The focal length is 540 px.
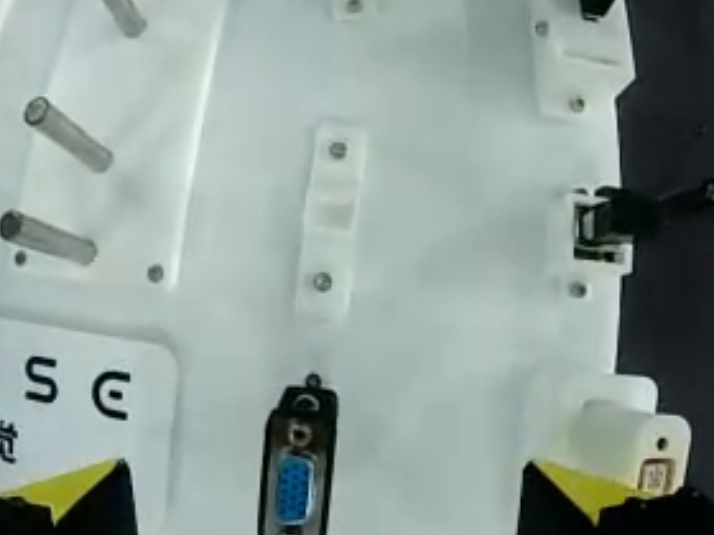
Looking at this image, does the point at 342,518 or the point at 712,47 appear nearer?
the point at 342,518

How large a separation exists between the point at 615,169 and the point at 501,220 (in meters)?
0.046

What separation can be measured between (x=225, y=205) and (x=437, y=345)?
7.7cm

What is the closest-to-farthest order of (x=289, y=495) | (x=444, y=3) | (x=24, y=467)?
(x=289, y=495) → (x=24, y=467) → (x=444, y=3)

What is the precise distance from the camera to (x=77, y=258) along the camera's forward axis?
14.4cm

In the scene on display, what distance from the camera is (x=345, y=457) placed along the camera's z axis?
0.503 feet

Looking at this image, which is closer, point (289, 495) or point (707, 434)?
point (289, 495)

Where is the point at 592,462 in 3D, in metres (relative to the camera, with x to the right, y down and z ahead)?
(0.056, 0.046, 0.114)

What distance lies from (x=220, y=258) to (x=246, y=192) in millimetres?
22

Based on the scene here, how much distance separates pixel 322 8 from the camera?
0.172 m

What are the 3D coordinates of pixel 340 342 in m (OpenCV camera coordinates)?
(-0.005, 0.022, 0.157)

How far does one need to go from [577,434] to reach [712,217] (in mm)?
113

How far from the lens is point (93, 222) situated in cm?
15.4

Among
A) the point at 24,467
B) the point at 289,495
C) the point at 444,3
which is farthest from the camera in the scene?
the point at 444,3

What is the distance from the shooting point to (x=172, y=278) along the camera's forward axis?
155 millimetres

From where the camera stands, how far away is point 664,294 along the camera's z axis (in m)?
0.170

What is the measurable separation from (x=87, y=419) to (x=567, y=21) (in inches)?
7.78

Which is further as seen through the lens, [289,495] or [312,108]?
[312,108]

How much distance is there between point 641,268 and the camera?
171 mm

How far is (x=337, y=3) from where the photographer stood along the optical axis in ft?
0.558

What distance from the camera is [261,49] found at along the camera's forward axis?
169 millimetres

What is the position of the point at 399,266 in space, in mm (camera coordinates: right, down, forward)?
(12, 0, 161)

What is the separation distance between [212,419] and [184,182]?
0.073 metres
